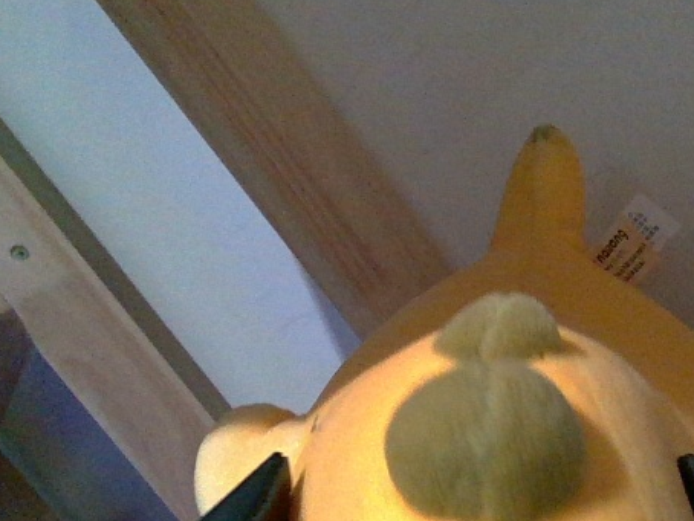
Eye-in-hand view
The wooden shelf rail — how much sideways and how much up or down to line up?
a) right by 8.4 cm, up by 1.1 cm
b) left by 8.4 cm, up by 1.1 cm
b)

Euclidean distance, fingertips → the plush animal?
a) 1.8 cm
b) 3.1 cm
b)

Forward distance along the approach axis, fingertips to the wooden shelf rail?
a) 21.0 cm
b) 54.7 cm
c) 88.1 cm
d) 33.9 cm
a)

